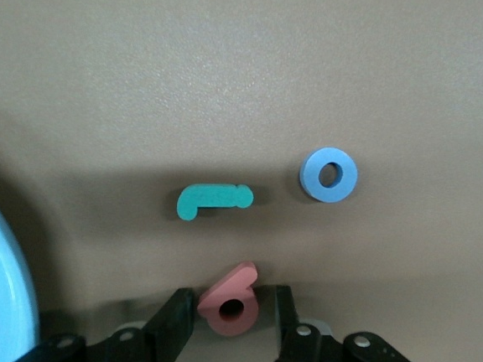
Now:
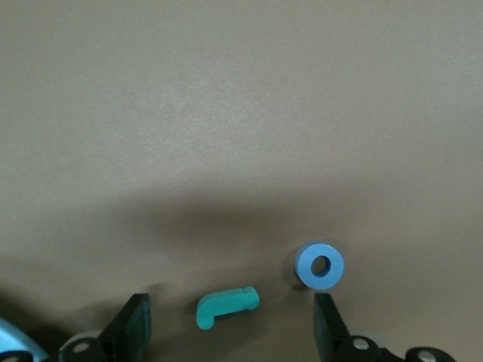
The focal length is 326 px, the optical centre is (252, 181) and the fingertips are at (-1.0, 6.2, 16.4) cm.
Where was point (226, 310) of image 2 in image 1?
[213, 203]
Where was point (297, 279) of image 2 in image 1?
[300, 187]
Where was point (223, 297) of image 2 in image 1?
[211, 190]
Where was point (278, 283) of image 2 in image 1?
[279, 188]
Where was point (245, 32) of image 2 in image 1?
out of view
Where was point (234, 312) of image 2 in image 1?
[222, 206]
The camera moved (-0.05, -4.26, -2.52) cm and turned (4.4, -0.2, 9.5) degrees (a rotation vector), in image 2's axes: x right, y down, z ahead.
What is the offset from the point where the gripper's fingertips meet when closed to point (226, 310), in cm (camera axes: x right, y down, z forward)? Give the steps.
In image 1: (213, 203)
Lens distortion: small
With the camera's turn undone = (213, 203) rotated by (-4.4, 0.2, -9.5) degrees = (220, 234)
Disparity in y = 234 − 310 = -76 px
Pixels from centre = 234 − 181 = 53 px
Depth = (focal length × move down − pixels from centre × move ahead) ÷ disparity = (326 × (-4.26) − 53 × (-2.52)) ÷ (-76) = (-1388.76 − (-133.56)) ÷ (-76) = -1255.2 ÷ (-76) = 16.5 cm
Right of the camera = (x − centre x) × depth ÷ focal length = (226 − 252) × 16.5 ÷ 326 = -1.3 cm
Down from the camera = (y − centre y) × depth ÷ focal length = (310 − 181) × 16.5 ÷ 326 = 6.5 cm
From the fingertips = (right, down, depth) − fingertips = (-1.3, 6.5, 16.5) − (-1.0, 6.2, 16.4) = (-0.3, 0.3, 0.1) cm
Would the fingertips close on that exact spot? yes
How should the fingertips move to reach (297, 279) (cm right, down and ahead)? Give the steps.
In image 1: (300, 187)
Lens distortion: small
With the camera's turn undone = (300, 187) rotated by (-4.4, 0.2, -9.5) degrees = (304, 204)
Disparity in y = 204 − 279 = -75 px
Pixels from centre = 204 − 181 = 23 px
Depth = (focal length × move down − pixels from centre × move ahead) ÷ disparity = (326 × (-4.26) − 23 × (-2.52)) ÷ (-75) = (-1388.76 − (-57.96)) ÷ (-75) = -1330.8 ÷ (-75) = 17.7 cm
Right of the camera = (x − centre x) × depth ÷ focal length = (297 − 252) × 17.7 ÷ 326 = 2.4 cm
Down from the camera = (y − centre y) × depth ÷ focal length = (279 − 181) × 17.7 ÷ 326 = 5.3 cm
From the fingertips = (right, down, depth) − fingertips = (2.4, 5.3, 17.7) − (-1.0, 6.2, 16.4) = (3.4, -0.9, 1.3) cm
Would the fingertips close on that exact spot? maybe
